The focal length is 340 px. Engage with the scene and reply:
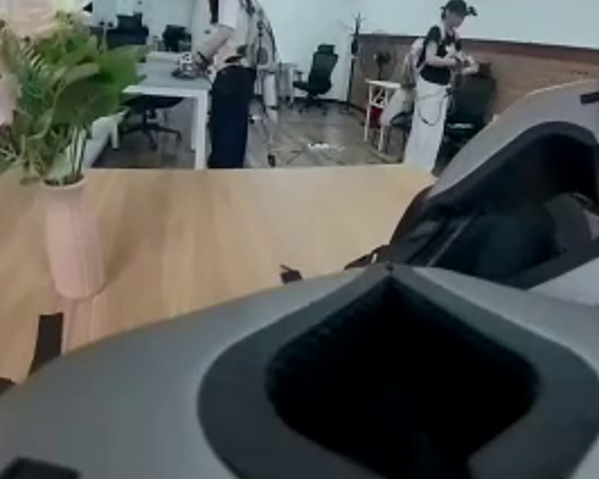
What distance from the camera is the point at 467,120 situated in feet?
10.383

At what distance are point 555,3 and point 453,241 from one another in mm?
3405

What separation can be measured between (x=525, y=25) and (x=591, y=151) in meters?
3.491

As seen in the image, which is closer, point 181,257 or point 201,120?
point 181,257

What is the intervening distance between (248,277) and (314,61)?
502.0cm

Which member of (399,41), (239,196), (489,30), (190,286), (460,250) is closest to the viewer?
(460,250)

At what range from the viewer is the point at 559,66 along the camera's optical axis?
2142mm

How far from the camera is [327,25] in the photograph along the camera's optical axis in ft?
17.093

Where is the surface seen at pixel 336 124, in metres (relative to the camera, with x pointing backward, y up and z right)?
(-4.278, 1.478, 0.458)

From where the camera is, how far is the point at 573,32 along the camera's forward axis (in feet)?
6.216

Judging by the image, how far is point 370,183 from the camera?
2.450 ft

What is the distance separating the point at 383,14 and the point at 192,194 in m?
4.907

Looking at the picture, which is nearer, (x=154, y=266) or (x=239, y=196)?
(x=154, y=266)

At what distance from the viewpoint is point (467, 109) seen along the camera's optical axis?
3105mm

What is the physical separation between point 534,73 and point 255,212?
3.209 meters

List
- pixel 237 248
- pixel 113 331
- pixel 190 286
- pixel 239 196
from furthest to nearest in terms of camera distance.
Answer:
pixel 239 196, pixel 237 248, pixel 190 286, pixel 113 331

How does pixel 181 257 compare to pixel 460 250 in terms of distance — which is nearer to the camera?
pixel 460 250

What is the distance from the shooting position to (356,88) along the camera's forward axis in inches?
195.21

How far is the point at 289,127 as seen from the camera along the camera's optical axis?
401.8 cm

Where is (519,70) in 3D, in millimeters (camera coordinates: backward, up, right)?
(-2538, 1518, 2121)

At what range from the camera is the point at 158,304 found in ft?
1.295

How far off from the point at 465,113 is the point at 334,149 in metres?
1.474

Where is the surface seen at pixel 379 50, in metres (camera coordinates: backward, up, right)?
(-4.141, 2.609, 1.067)
